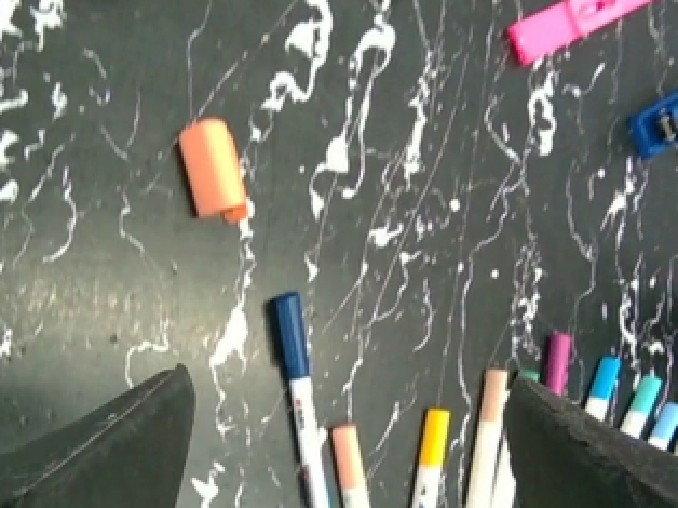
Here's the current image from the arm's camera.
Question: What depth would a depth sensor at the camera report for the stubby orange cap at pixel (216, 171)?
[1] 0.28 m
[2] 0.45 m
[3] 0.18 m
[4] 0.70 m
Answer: [1] 0.28 m

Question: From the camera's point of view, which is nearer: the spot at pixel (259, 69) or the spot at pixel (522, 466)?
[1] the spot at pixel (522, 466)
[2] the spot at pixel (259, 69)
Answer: [1] the spot at pixel (522, 466)

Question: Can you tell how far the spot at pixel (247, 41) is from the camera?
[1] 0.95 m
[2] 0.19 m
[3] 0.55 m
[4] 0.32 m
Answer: [4] 0.32 m

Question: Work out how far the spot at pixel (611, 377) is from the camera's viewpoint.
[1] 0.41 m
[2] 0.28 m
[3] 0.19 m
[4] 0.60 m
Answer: [1] 0.41 m

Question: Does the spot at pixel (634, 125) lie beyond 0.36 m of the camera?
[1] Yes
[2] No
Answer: [1] Yes

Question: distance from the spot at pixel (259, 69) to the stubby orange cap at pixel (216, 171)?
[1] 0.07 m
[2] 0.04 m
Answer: [1] 0.07 m

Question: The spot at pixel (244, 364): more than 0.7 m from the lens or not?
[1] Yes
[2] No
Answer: [2] No

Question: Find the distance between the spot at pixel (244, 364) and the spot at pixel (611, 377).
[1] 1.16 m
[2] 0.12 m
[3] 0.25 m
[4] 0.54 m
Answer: [3] 0.25 m

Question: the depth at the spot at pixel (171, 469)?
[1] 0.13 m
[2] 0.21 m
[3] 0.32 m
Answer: [1] 0.13 m

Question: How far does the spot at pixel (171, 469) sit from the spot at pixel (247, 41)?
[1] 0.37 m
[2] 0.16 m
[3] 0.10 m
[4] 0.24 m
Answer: [4] 0.24 m

